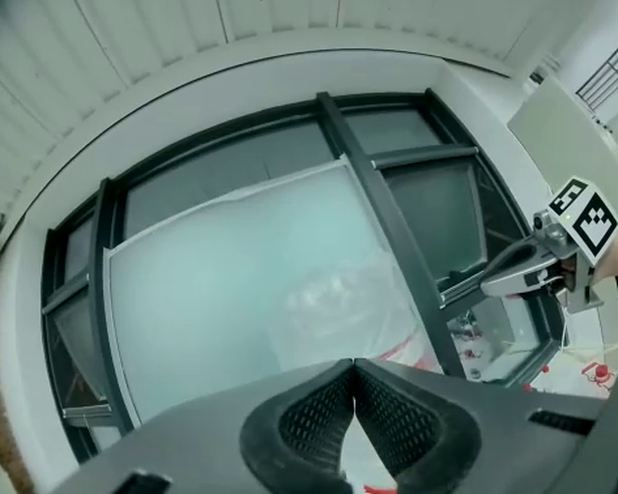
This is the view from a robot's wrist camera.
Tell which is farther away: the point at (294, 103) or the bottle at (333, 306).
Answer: point at (294, 103)
